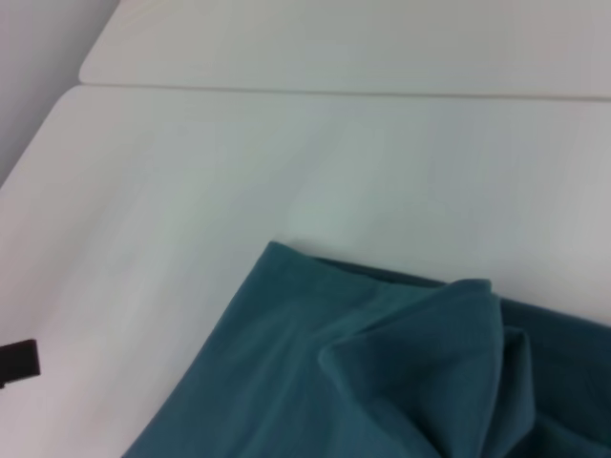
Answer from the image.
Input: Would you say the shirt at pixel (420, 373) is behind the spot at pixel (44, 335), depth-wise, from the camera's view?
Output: no
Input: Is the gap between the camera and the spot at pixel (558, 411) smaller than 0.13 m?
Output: no
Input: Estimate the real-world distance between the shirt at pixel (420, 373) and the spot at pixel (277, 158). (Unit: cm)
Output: They're about 21.8 cm apart.
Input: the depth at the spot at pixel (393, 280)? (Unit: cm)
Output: That's 34.1 cm.
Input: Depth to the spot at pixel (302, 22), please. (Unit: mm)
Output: I'd say 517 mm.
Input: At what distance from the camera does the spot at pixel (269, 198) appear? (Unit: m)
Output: Looks like 0.433 m.
